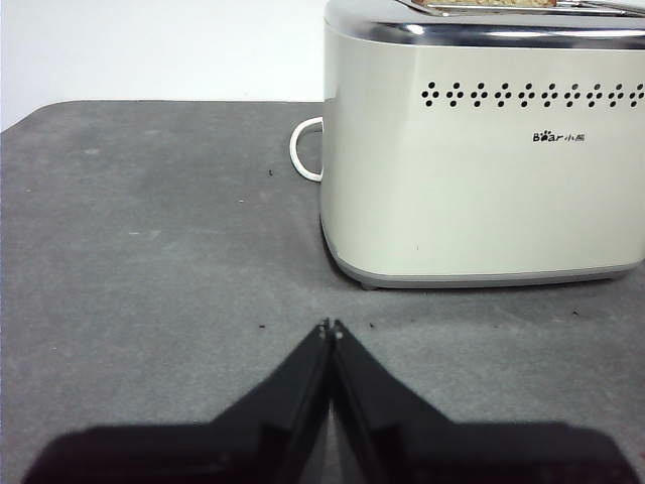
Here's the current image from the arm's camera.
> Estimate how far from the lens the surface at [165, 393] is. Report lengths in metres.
Approximately 0.264 metres.
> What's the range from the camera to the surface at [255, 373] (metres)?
0.277 metres or so.
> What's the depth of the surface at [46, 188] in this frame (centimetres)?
47.4 centimetres, roughly.
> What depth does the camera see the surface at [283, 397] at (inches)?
The surface at [283, 397] sits about 3.4 inches away.
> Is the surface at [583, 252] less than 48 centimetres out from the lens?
yes
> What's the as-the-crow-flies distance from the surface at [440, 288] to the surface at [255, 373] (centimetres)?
Somewhere around 15.3 centimetres.
